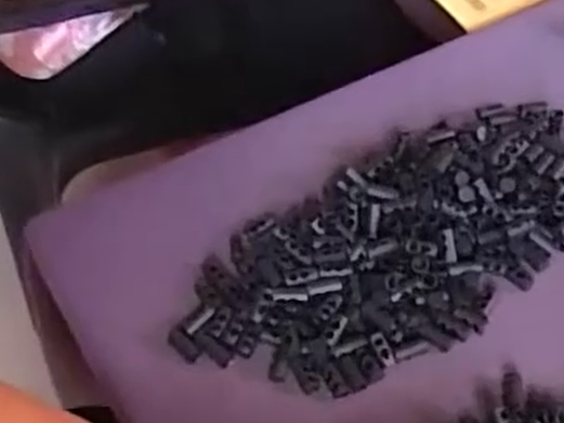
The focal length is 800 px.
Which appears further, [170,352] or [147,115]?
[147,115]

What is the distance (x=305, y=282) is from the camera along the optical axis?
0.426 metres

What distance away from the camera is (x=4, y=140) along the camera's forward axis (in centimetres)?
90.1

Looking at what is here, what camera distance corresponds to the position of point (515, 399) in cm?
37.8

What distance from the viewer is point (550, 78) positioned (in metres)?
0.535

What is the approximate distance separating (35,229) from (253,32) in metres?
0.384

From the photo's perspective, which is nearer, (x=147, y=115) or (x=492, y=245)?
(x=492, y=245)

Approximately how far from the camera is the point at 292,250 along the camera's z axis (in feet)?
1.431

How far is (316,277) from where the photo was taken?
16.82 inches

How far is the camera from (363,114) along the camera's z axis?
521 mm

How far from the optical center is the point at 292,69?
0.826 m

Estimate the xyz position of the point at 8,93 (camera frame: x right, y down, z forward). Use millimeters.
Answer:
(-276, -120, 875)

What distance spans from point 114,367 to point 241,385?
66mm

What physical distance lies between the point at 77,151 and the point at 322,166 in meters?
0.472

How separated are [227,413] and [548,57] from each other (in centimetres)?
33.5

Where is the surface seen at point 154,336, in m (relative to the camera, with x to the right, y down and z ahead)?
(-0.064, 0.065, 0.424)

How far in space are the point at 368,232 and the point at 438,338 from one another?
71 millimetres

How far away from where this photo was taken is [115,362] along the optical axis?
16.51 inches

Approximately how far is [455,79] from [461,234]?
14.4 centimetres

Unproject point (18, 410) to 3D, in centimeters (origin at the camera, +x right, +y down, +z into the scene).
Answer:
(-10.7, 8.2, 34.7)
